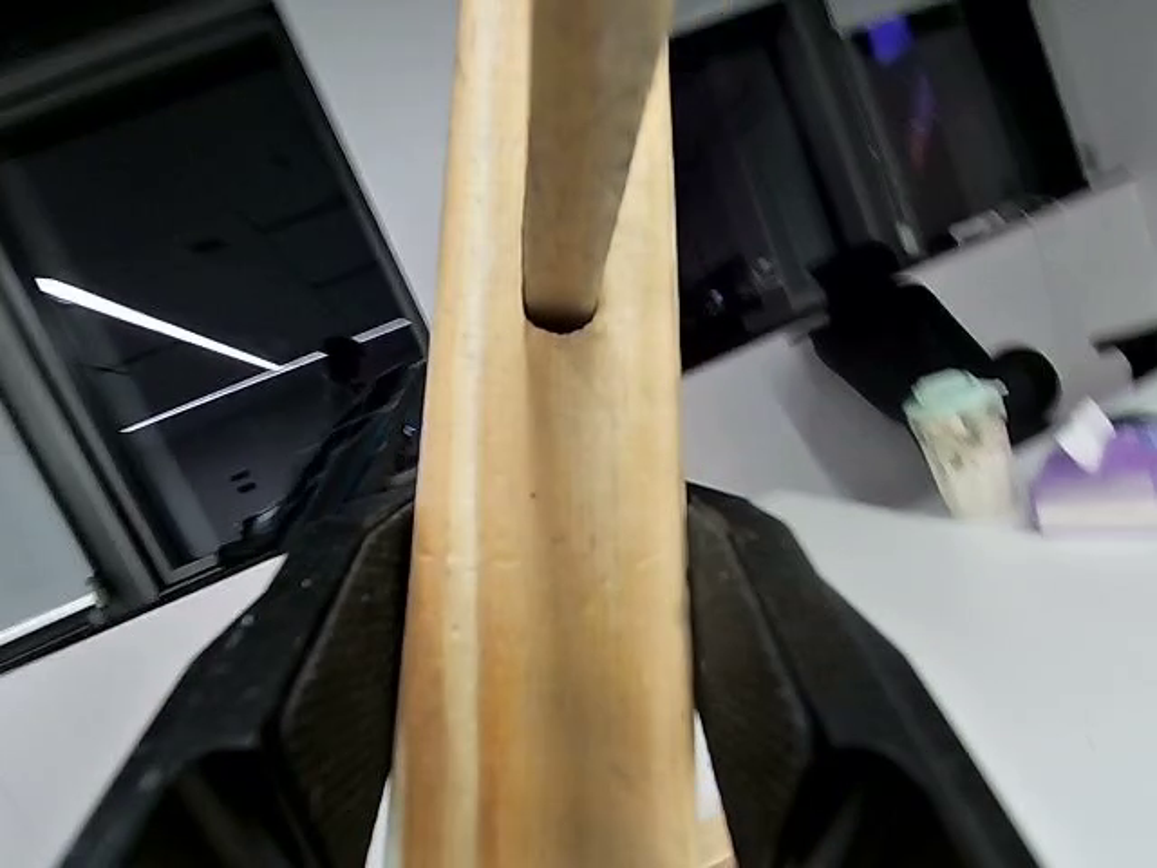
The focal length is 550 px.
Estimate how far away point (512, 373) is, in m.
0.082
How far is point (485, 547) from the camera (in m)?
0.077
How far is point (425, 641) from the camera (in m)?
0.074
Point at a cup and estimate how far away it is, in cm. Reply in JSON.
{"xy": [953, 411], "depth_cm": 59.7}
